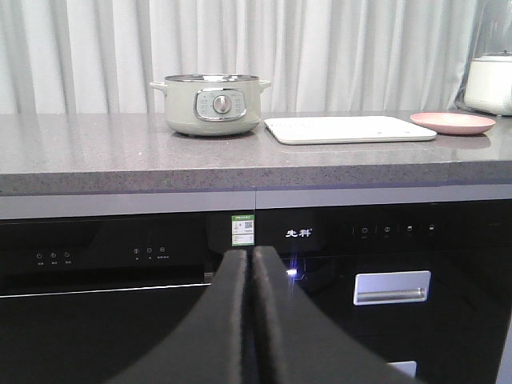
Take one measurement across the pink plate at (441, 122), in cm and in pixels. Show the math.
Physical size ≈ 19.4 cm
Opposite edges: (412, 121), (492, 126)
Apparent size = √((492 − 412)² + (126 − 121)²) = 80 px
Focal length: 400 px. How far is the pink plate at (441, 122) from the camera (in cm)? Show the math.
Distance = focal length × physical size / apparent size = 400 × 19.4 / 80 = 97.0 cm
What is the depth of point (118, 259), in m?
0.770
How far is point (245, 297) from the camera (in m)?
0.097
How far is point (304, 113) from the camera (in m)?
1.326
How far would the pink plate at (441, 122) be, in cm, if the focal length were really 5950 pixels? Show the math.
Distance = focal length × physical size / apparent size = 5950 × 19.4 / 80 = 1442.9 cm
